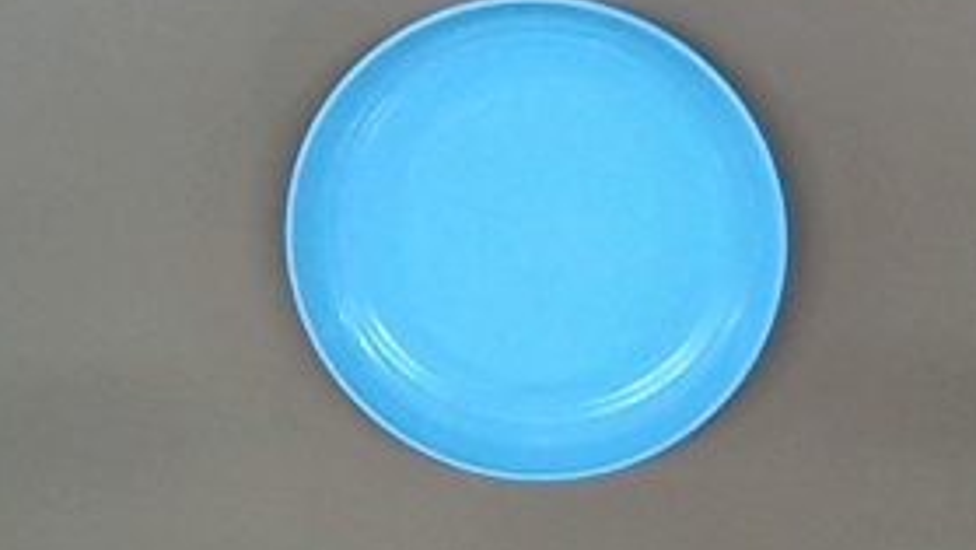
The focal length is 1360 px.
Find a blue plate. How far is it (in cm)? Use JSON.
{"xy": [540, 236], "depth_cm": 55.6}
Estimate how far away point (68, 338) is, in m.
0.58
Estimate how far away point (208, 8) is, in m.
0.55
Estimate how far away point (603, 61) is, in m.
0.54
